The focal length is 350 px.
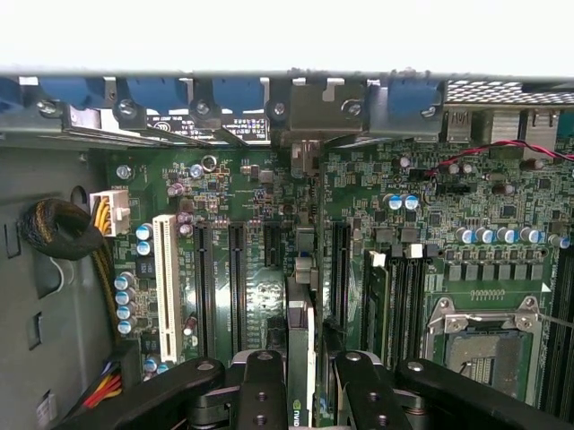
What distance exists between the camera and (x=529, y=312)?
0.734 feet

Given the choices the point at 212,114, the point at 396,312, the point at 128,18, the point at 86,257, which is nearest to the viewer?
the point at 128,18

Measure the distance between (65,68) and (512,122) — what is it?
0.20 metres

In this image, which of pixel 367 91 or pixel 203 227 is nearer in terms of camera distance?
pixel 367 91

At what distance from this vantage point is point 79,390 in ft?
0.60

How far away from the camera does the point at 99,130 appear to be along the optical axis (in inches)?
4.34

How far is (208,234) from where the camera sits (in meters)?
0.21

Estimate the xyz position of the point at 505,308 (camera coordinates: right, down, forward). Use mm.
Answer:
(140, 57, 223)

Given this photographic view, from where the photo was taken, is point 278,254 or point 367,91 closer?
point 367,91

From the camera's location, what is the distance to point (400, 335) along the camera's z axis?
22.1 centimetres

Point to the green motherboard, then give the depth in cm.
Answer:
(448, 225), 21.3 cm

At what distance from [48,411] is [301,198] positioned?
0.535ft

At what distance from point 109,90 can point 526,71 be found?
0.289 ft

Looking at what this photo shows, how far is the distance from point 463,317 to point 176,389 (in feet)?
0.63

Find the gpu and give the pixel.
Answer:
[300,333]

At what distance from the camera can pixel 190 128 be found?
204 mm

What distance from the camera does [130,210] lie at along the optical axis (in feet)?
0.67

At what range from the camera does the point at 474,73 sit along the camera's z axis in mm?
55

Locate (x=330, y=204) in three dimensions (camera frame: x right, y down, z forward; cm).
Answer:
(2.6, -0.9, 20.9)

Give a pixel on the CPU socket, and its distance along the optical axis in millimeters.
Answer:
(480, 346), 225 millimeters
